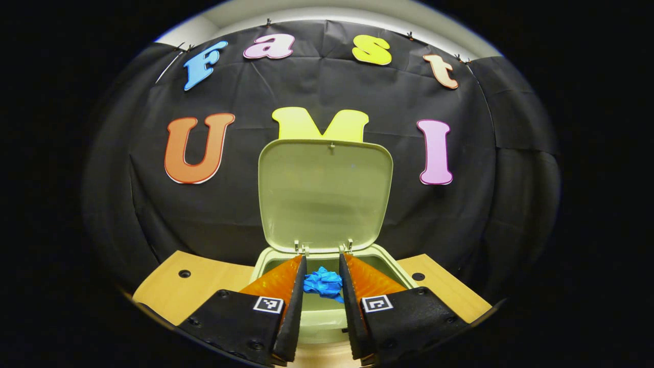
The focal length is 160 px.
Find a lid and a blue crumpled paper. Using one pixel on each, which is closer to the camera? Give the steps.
Lid: at (325, 197), depth ≈ 20.4 cm
Blue crumpled paper: at (323, 283), depth ≈ 11.0 cm
Depths: 11.0 < 20.4
Answer: blue crumpled paper
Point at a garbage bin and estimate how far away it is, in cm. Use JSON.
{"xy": [393, 263], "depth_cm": 19.7}
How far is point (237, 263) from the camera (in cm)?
50.7
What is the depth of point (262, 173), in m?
0.184
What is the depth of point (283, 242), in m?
0.220
